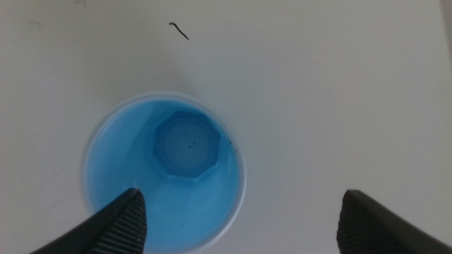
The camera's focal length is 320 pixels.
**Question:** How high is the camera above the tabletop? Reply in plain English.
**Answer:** It's 0.218 metres up.

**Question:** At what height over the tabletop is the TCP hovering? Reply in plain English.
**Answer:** I'd estimate 0.102 metres.

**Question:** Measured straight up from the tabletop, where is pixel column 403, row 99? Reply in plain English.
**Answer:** Its height is 0.000 metres.

